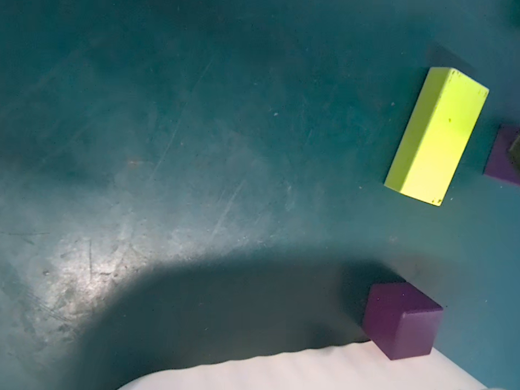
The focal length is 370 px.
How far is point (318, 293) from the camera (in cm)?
20.6
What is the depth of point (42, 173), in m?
0.140
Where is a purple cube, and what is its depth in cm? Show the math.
Location: (401, 316)
Endpoints: (388, 357), (412, 285)
Apparent span = sqrt((412 - 388)**2 + (357 - 285)**2) = 76 px
True span ~ 4.1 cm
Distance = focal length * true span / apparent span = 370 * 4.1 / 76 = 20.0 cm
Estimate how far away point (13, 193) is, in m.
0.139
